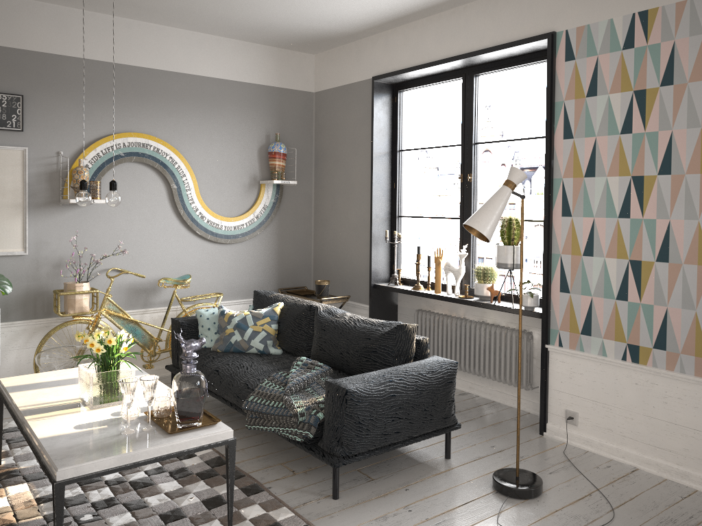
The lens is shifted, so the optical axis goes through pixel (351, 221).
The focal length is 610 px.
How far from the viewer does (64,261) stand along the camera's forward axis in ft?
15.5

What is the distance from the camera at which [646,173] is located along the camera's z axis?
136 inches

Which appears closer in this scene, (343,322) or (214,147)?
(343,322)

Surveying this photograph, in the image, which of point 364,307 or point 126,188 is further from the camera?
point 364,307

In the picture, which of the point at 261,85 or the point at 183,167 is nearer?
the point at 183,167

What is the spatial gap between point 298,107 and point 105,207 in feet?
6.88

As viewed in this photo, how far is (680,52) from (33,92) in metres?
4.37

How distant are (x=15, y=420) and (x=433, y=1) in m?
3.73

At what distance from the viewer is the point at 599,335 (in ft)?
12.1

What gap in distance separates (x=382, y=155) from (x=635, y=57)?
2.36 meters

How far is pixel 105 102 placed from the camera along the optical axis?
16.0 ft

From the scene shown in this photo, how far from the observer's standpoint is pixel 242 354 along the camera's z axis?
14.2 ft

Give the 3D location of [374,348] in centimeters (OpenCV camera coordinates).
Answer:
(14, 76, 363)

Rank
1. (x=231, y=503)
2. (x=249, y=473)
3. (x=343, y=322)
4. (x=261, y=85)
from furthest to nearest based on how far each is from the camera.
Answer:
(x=261, y=85) → (x=343, y=322) → (x=249, y=473) → (x=231, y=503)

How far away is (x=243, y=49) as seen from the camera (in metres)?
5.61

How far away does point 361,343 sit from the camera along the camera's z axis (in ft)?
12.1

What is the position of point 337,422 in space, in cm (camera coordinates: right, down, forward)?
(-7, 101, 305)

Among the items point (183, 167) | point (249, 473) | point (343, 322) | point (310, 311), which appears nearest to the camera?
point (249, 473)

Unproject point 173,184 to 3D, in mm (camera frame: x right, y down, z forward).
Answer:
(-1521, -318, 5207)

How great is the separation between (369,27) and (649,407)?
11.6 ft

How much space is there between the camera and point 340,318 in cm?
405

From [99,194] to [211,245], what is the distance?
111cm

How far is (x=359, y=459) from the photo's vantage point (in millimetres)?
3095
